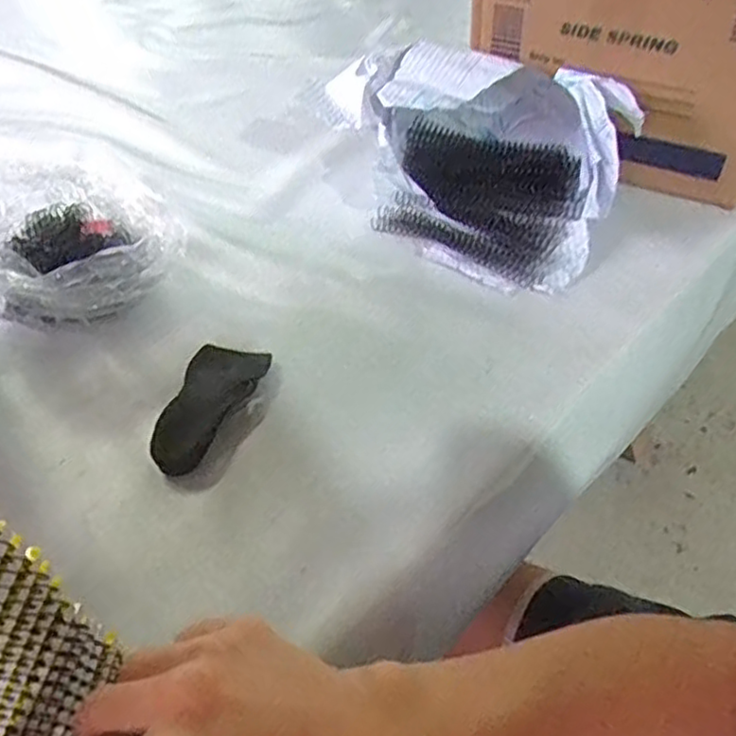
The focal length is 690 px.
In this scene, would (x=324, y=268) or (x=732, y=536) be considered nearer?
(x=324, y=268)

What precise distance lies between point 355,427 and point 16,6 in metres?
1.034

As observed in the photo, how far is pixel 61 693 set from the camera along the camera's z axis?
29.7 cm

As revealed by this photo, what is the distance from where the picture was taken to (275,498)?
454mm

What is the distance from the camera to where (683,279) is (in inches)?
22.83

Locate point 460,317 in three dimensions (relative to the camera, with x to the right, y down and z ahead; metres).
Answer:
(0.073, -0.040, 0.541)

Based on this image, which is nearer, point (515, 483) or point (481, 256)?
point (515, 483)

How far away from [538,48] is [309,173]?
249 millimetres

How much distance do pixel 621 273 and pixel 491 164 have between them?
174 mm

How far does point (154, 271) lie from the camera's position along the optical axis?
515 mm

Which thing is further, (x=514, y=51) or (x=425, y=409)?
(x=514, y=51)

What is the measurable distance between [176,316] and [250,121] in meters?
0.329

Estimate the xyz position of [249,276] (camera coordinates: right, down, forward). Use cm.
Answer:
(-10.3, -7.9, 59.4)

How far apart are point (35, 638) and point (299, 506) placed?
0.630ft

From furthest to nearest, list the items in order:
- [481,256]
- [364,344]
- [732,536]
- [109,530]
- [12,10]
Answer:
[732,536] > [12,10] > [481,256] > [364,344] > [109,530]

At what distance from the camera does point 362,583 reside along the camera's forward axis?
1.338 ft

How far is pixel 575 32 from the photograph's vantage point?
0.574 metres

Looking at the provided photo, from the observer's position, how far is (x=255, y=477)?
1.530 ft

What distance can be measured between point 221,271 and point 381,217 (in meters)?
0.154

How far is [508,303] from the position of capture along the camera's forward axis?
54.8 centimetres

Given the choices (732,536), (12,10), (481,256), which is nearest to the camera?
(481,256)

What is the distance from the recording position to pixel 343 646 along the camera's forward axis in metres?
0.393

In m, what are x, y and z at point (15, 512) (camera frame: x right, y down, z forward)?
(-0.230, 0.094, 0.451)
